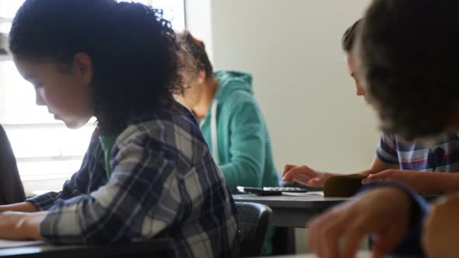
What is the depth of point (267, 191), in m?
3.773
